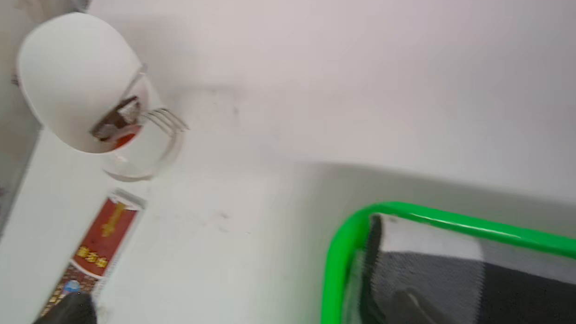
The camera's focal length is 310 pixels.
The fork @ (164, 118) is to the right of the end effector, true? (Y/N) N.
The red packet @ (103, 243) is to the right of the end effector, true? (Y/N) N.
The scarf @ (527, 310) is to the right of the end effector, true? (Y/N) Y.
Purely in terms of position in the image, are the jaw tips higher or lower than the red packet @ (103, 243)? Lower.
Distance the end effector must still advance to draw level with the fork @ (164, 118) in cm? 27.5 centimeters.
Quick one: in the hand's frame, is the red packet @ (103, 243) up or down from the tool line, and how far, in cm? Down 20.5 centimeters.
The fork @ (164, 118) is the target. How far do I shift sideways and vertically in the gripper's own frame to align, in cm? Left 9.7 centimeters / down 7.2 centimeters.
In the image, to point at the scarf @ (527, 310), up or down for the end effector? Down.
